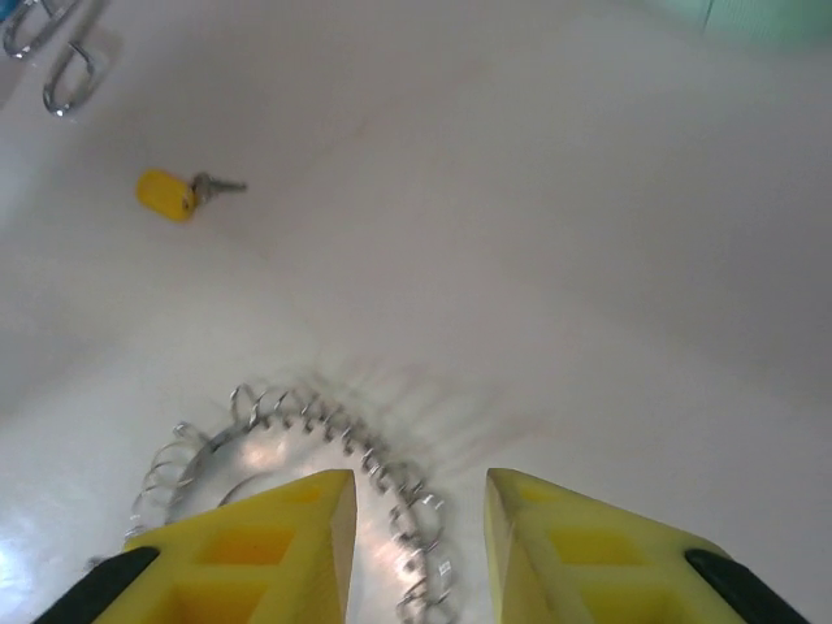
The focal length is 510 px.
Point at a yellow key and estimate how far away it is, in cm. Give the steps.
Location: (165, 194)
Edge pixels: (159, 212), (176, 177)
Size in the image = √((176 - 159)² + (212 - 177)²) = 39 px
Real size ≈ 2.2 cm
Distance = focal length · real size / size in the image = 510 · 2.2 / 39 = 28.8 cm
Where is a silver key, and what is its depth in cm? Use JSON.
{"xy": [206, 187], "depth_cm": 28.0}
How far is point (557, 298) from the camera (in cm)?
21.1
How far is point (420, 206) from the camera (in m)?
0.237
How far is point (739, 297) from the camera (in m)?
0.189
